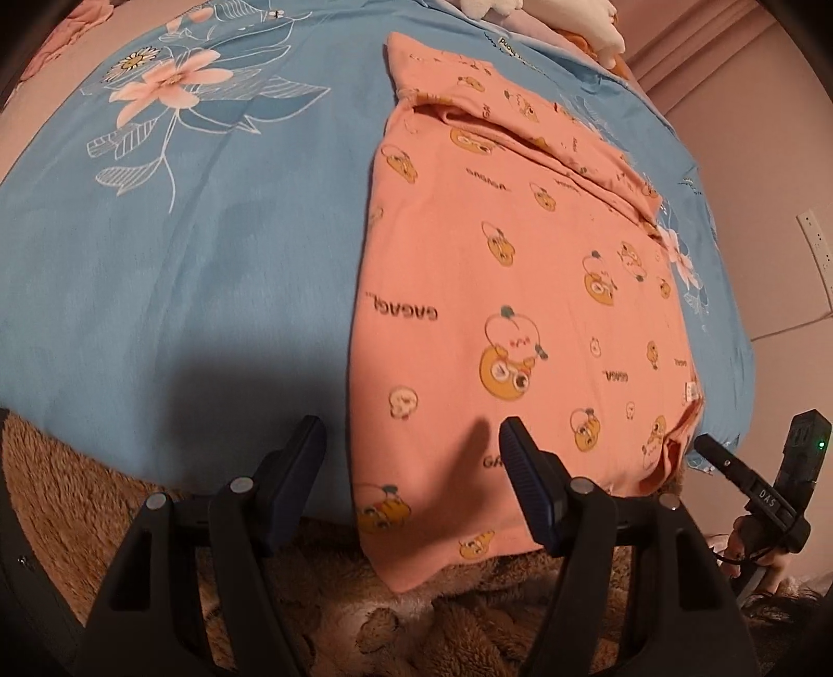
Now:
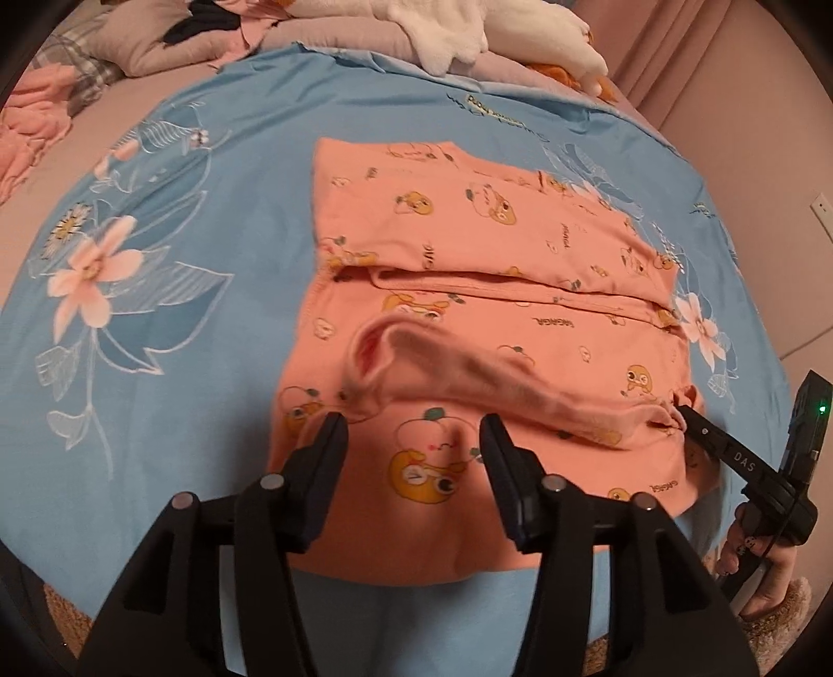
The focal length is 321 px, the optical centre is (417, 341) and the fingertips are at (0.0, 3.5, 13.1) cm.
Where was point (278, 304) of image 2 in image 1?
[368, 114]
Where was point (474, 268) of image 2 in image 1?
[515, 129]
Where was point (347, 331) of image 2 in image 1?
[426, 135]
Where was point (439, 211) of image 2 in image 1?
[488, 93]
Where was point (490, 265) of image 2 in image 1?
[527, 130]
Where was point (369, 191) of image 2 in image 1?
[437, 68]
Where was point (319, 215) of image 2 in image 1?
[400, 72]
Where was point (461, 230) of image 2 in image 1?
[504, 108]
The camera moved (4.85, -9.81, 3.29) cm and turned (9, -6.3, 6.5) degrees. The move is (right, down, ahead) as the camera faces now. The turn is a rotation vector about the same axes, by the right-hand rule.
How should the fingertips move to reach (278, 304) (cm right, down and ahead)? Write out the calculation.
Same point in image 1: (368, 114)
Lens distortion: too large to triangulate
Estimated depth ≈ 16.1 cm
Right of the camera ≈ -7.5 cm
Down from the camera ≈ -2.0 cm
From the fingertips = (right, down, depth) − fingertips = (-7.5, -2.0, 16.1) − (0.0, 3.5, 13.1) = (-7.5, -5.5, 3.0) cm
If I closed now, would that point be between the fingertips? no
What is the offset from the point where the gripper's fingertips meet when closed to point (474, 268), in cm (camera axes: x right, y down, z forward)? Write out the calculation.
Same point in image 1: (515, 129)
Lens distortion: too large to triangulate
Estimated depth ≈ 18.6 cm
Right of the camera = (x − centre x) × depth ÷ focal length = (474 − 417) × 18.6 ÷ 321 = 3.3 cm
Down from the camera = (y − centre y) × depth ÷ focal length = (268 − 341) × 18.6 ÷ 321 = -4.2 cm
From the fingertips = (right, down, depth) − fingertips = (3.3, -4.2, 18.6) − (0.0, 3.5, 13.1) = (3.3, -7.7, 5.5) cm
If I closed now, would that point be between the fingertips? no
